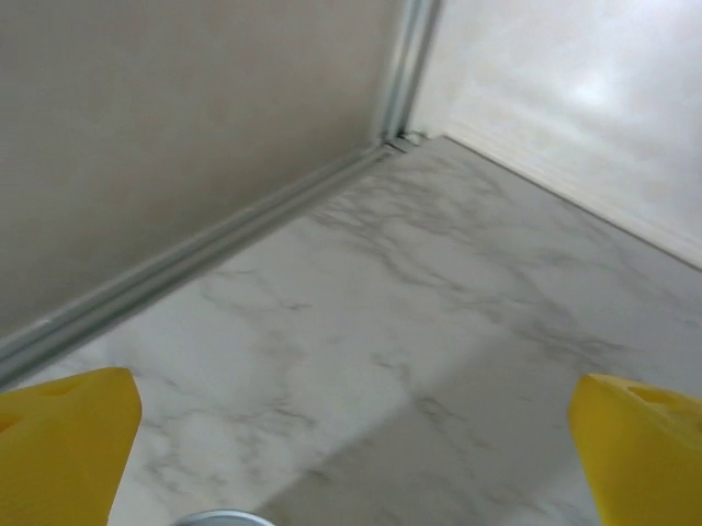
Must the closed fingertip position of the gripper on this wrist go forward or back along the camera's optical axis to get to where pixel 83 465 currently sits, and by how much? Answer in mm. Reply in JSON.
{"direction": "back", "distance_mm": 18}

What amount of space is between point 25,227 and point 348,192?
27.2 centimetres

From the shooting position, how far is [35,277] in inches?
11.75

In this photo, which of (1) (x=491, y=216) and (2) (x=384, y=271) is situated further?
(1) (x=491, y=216)

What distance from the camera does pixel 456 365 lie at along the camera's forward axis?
0.314 m

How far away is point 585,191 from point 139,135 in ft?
1.505

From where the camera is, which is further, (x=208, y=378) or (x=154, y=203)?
(x=154, y=203)

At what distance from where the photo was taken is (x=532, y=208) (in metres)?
0.477

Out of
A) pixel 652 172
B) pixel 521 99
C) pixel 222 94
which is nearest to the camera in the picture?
pixel 222 94

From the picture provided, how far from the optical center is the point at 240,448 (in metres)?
0.249

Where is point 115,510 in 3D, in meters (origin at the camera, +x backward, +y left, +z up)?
(-0.218, 0.120, -0.128)

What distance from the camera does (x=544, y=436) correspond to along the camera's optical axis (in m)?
0.286

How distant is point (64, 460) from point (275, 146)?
39.5 cm

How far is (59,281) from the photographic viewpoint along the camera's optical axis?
12.37 inches

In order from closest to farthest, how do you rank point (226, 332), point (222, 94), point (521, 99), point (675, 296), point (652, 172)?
point (226, 332), point (222, 94), point (675, 296), point (652, 172), point (521, 99)

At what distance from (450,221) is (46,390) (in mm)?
394

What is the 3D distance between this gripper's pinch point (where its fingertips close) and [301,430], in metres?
0.186

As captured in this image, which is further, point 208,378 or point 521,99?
point 521,99

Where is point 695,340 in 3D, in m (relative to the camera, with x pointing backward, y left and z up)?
(-0.374, -0.305, -0.070)

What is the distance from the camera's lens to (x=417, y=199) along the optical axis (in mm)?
453

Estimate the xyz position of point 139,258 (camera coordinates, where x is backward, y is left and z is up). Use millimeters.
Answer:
(-365, 179, 3)

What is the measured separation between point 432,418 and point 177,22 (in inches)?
12.31

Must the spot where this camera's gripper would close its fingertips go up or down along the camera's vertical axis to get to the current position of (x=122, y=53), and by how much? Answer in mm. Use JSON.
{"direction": "up", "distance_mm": 160}

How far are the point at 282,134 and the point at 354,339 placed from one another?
0.233 metres

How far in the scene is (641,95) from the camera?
41.3cm

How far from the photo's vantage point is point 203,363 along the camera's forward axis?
28.4 cm

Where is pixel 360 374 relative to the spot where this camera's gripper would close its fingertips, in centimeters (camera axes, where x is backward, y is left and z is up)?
(-20.2, -0.6, -4.9)
